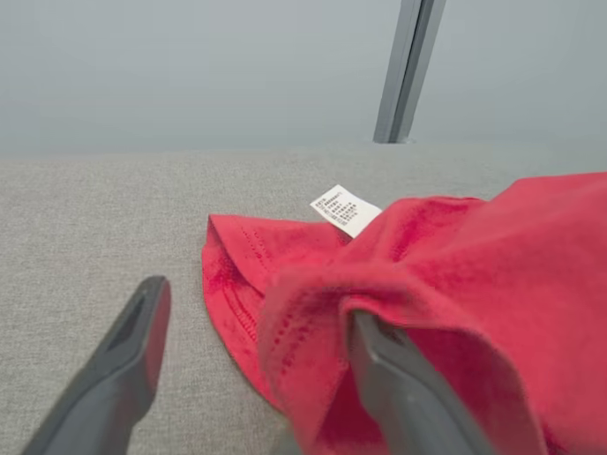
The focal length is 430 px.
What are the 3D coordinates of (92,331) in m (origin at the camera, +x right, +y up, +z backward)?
(-0.101, -0.050, -0.196)

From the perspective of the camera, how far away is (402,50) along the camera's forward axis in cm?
67.6

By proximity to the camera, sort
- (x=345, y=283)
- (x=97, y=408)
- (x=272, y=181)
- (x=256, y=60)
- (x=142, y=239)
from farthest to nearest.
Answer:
(x=256, y=60) > (x=272, y=181) > (x=142, y=239) > (x=345, y=283) > (x=97, y=408)

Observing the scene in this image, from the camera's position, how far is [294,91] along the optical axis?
0.670m

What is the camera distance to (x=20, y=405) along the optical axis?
0.163m

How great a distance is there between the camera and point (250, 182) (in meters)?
0.333

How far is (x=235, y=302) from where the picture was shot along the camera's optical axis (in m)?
0.208

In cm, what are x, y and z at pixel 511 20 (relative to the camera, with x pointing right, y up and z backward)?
(30.8, 30.8, -68.6)

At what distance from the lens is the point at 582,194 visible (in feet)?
0.611

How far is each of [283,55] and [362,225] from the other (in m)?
0.477

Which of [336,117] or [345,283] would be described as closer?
[345,283]

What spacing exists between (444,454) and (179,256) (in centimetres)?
20.8

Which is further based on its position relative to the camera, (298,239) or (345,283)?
(298,239)

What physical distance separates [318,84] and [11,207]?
0.492 metres

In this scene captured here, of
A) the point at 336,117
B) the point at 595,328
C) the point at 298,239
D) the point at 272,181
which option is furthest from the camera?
the point at 336,117

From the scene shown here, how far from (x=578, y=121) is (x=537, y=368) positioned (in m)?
0.813

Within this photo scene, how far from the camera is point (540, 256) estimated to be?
0.168m

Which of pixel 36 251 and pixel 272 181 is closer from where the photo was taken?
pixel 36 251

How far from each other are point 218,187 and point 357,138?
1.502 ft

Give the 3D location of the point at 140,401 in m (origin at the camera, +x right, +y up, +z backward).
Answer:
(-0.031, -0.033, -0.078)

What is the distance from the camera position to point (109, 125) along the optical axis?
2.082ft

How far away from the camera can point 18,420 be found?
0.158 meters
